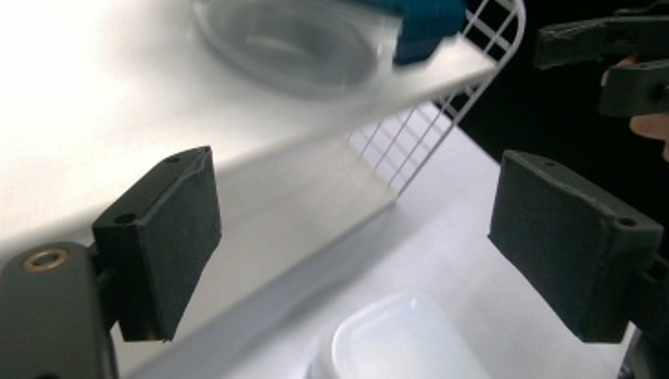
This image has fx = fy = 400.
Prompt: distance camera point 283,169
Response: 43.1 cm

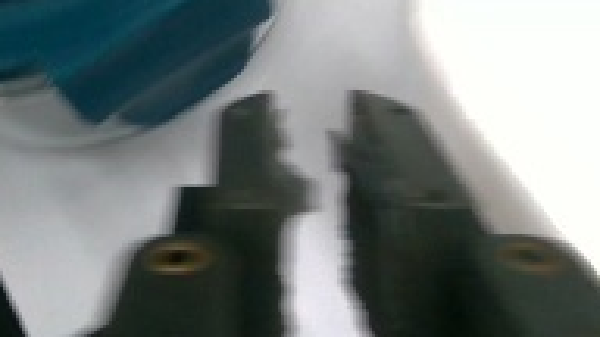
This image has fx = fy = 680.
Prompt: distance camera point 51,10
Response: 13.8 cm

